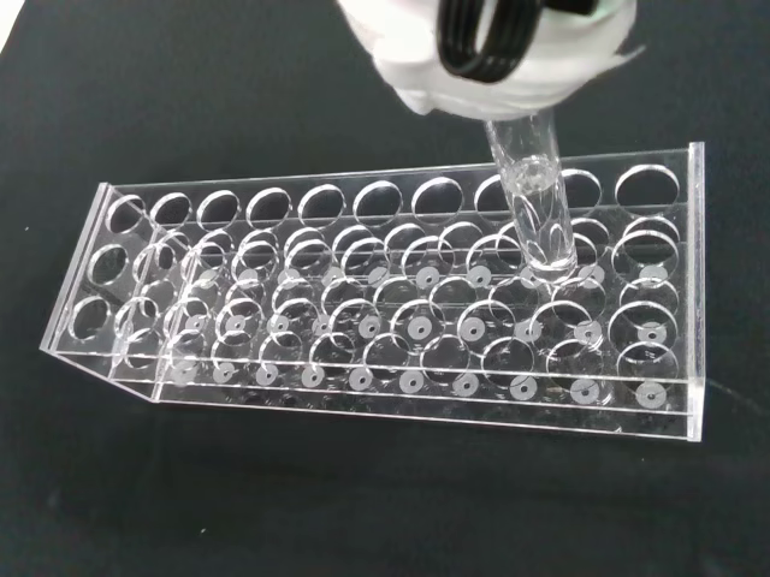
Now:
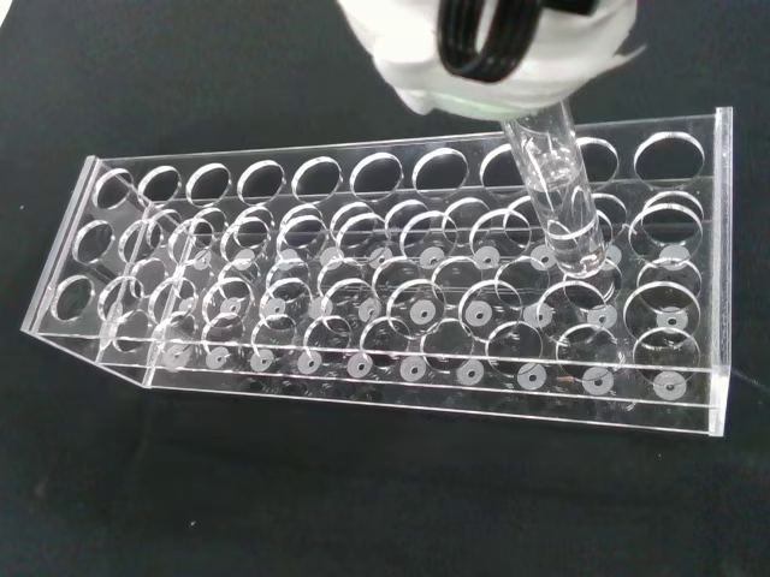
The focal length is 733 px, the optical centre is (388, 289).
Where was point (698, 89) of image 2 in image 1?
[673, 118]
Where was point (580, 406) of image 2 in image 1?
[568, 415]
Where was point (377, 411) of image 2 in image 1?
[377, 422]
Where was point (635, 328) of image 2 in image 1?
[619, 343]
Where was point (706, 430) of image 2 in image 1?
[685, 436]
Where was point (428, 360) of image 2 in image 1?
[427, 373]
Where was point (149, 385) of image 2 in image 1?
[158, 399]
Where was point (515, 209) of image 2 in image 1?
[506, 233]
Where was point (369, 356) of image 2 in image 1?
[371, 370]
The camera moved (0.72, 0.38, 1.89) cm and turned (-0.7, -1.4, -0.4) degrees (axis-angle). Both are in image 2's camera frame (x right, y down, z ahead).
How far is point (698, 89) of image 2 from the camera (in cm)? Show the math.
Same point in image 1: (673, 118)
Lens distortion: small
Corrected for the turn = (673, 118) rotated by (0.7, 1.4, 0.4) degrees = (696, 109)
Disparity in y = 109 - 89 = 20 px
Pixels from centre = 109 - 289 = -180 px
Depth = (focal length × move down - pixels from centre × move ahead) / disparity = (733 × 0.38 - (-180) × 1.89) / 20 = (278.54 - (-340.2)) / 20 = 618.74 / 20 = 30.9 cm
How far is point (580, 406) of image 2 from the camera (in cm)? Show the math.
Same point in image 1: (568, 415)
Lens distortion: small
Corrected for the turn = (568, 415) rotated by (0.7, 1.4, 0.4) degrees = (586, 408)
Disparity in x = 586 - 580 = 6 px, too small to triangulate
Depth by eye ≈ 26.7 cm
